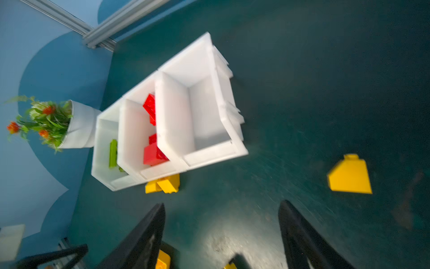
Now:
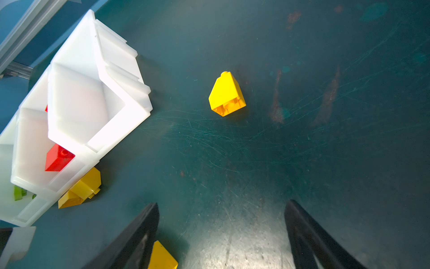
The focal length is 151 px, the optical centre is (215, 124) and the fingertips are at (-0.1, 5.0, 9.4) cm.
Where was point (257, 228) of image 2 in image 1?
out of view
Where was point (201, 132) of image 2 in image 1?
[297, 189]
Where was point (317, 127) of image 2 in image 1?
out of view
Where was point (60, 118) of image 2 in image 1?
[167, 130]
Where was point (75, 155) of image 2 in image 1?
[170, 160]
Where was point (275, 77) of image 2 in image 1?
[413, 176]
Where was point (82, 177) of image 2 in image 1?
[168, 177]
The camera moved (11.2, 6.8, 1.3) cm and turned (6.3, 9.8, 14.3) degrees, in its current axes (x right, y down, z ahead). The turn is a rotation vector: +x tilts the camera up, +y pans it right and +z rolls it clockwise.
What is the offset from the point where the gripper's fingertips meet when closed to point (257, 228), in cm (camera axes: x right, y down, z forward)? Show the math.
Same point in image 1: out of view, so can't triangulate
Estimated depth ≈ 14.8 cm
Right of the camera ≈ 4.2 cm
Down from the camera ≈ 9.5 cm
Offset = (right, down, depth) - fingertips = (4.2, 9.5, 14.8) - (-0.1, 5.0, 9.4) = (4.3, 4.5, 5.4) cm
Would closing now pinch that exact spot? no
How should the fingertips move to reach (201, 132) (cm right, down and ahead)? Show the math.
Same point in image 1: (297, 189)
Lens distortion: small
With the camera's turn undone = (297, 189) rotated by (-6.3, -9.8, -14.3) degrees = (284, 184)
Shift in x = 284 - 201 = 83 px
Pixels from centre = 284 - 215 = 69 px
Depth = (focal length · move right - pixels from centre · move ahead) / shift = (151 · 11.2 - 69 · 1.3) / 83 = (1691.2 - 89.7) / 83 = 1601.5 / 83 = 19.3 cm
Right of the camera = (x - centre x) · depth / focal length = (201 - 215) · 19.3 / 151 = -1.8 cm
Down from the camera = (y - centre y) · depth / focal length = (132 - 124) · 19.3 / 151 = 1.0 cm
Offset = (right, down, depth) - fingertips = (-1.8, 1.0, 19.3) - (-0.1, 5.0, 9.4) = (-1.7, -4.0, 9.9) cm
Would closing now pinch that exact spot? no
